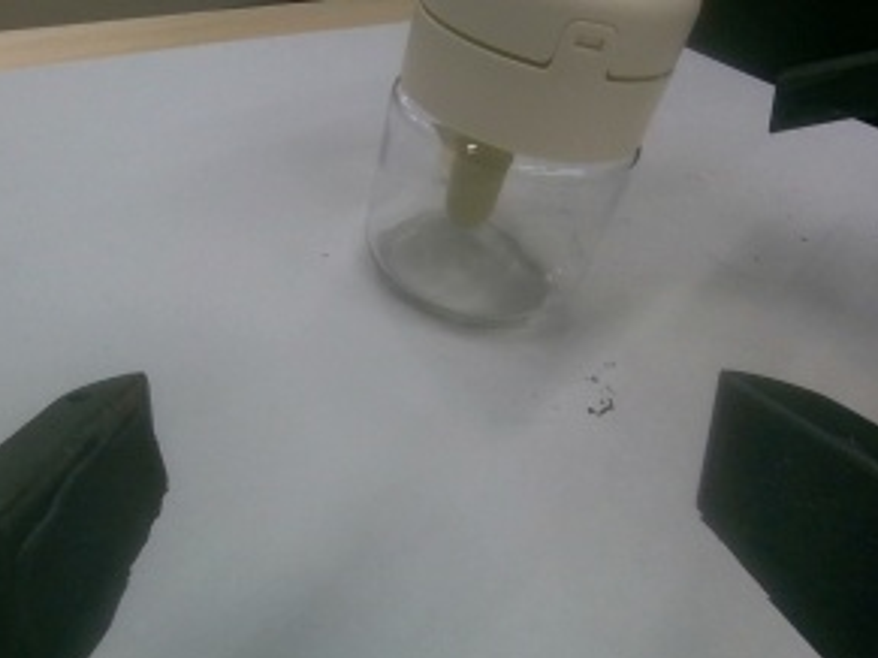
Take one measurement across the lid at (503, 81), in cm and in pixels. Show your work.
Real span ≈ 7.4 cm
Edge pixels: (402, 81), (665, 81)
Apparent span = 665 - 402 = 263 px
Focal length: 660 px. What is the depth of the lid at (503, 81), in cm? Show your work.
Distance from the camera = focal length · real span / apparent span = 660 · 7.4 / 263 = 18.6 cm
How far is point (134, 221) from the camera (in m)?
0.25
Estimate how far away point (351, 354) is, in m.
0.22
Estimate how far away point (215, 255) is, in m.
0.24
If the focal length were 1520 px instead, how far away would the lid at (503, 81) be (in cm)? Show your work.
Distance from the camera = focal length · real span / apparent span = 1520 · 7.4 / 263 = 42.8 cm
